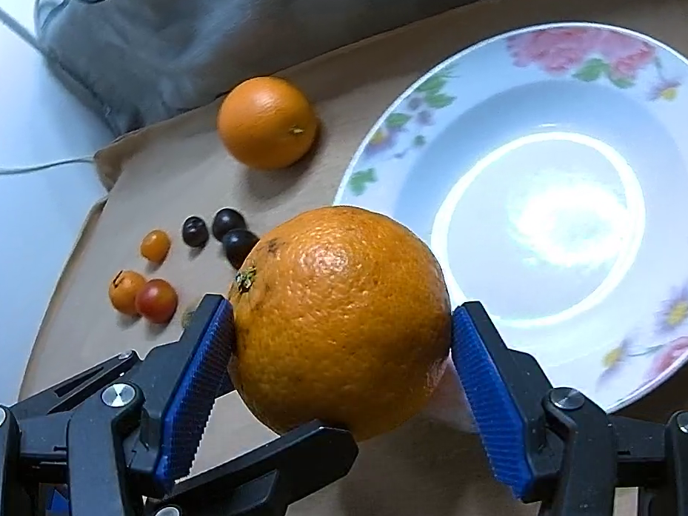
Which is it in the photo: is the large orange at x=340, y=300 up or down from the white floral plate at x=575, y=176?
down
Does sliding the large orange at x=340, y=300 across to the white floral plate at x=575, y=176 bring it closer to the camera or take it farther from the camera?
farther
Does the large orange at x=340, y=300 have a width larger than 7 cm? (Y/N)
N
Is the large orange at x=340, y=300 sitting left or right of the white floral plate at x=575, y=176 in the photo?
left
